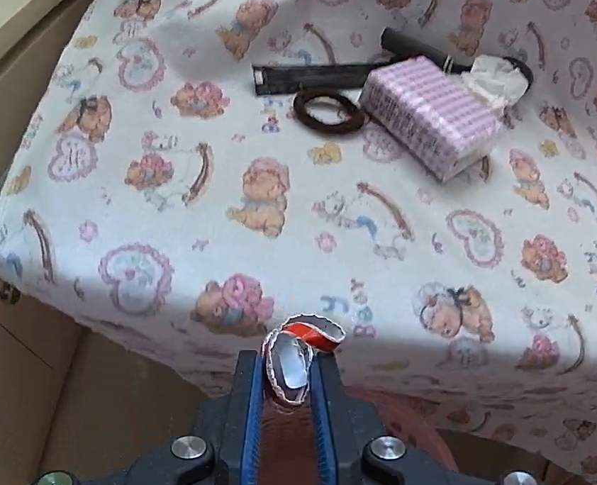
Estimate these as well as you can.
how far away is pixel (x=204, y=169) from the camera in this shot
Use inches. I'd say 8.4 inches.
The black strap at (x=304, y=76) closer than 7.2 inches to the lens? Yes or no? No.
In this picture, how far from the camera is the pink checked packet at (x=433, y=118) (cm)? That's 22.0 centimeters.
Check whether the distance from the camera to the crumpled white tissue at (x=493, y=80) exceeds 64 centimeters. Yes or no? No.
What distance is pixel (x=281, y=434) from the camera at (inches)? 17.1 inches.
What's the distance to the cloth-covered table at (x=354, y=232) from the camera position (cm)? Its depth is about 20.5 centimeters.
